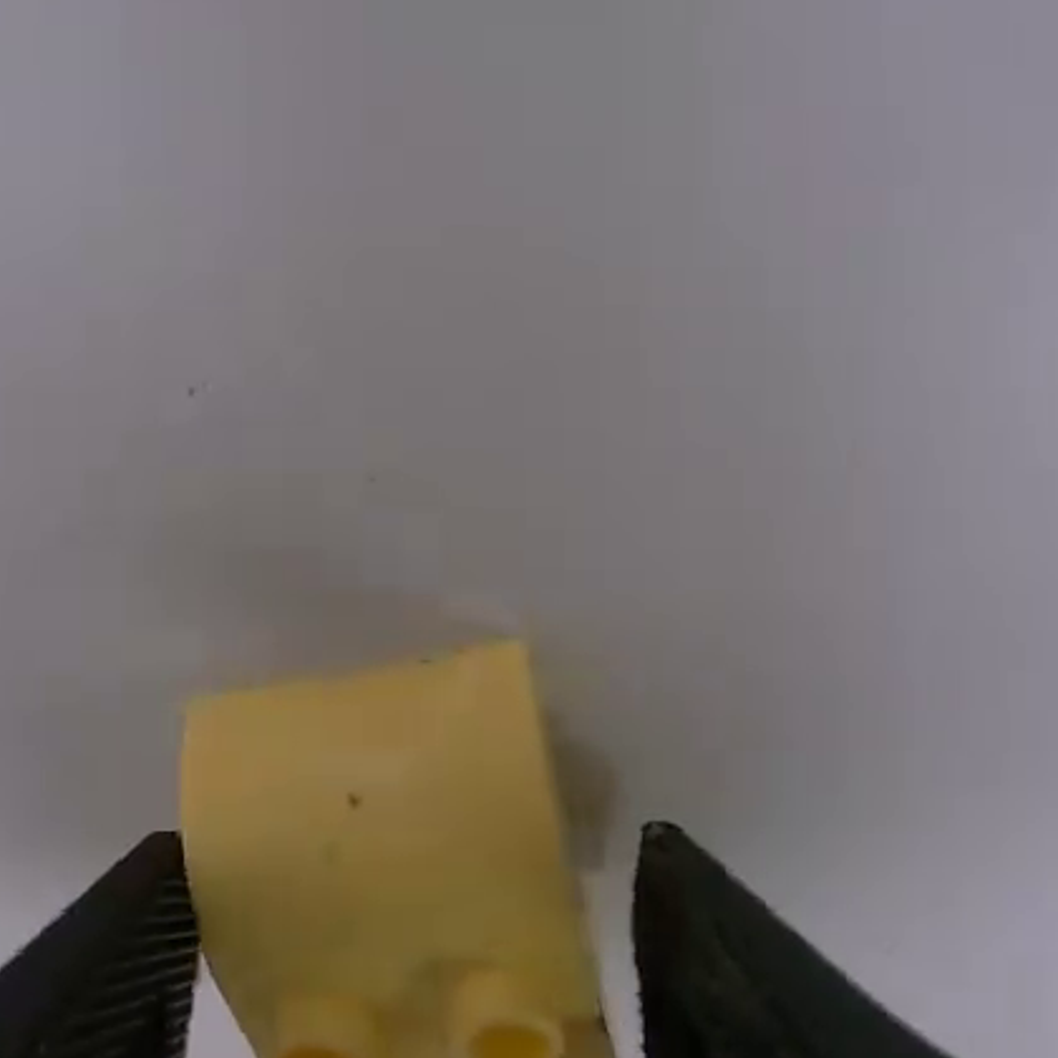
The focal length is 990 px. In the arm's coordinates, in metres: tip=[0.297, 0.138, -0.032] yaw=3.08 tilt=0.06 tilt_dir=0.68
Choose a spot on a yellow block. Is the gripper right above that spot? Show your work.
Yellow block: at (384, 885)
Going straight down, the gripper lands at: (413, 882)
Error right in the image ≈ -0.002 m
Error up in the image ≈ 0.012 m
Image right, in the arm's axes = (cos(yaw), sin(yaw)) = (cos(3.08), sin(3.08)) = (-0.998, 0.062)
Image up, in the arm's axes = (-sin(yaw), cos(yaw)) = (-0.062, -0.998)
Move = error right * image right + error up * image up = -0.002 * (-0.998, 0.062) + 0.012 * (-0.062, -0.998) = (0.001, -0.012) m
Goal = tip + move = (0.297, 0.138) + (0.001, -0.012) = (0.298, 0.126) m
Length of the move = sqrt(0.001^2 + (-0.012)^2) = 0.012 m
Lined up (within 0.02 m)? 0.012 < 0.02, so yes
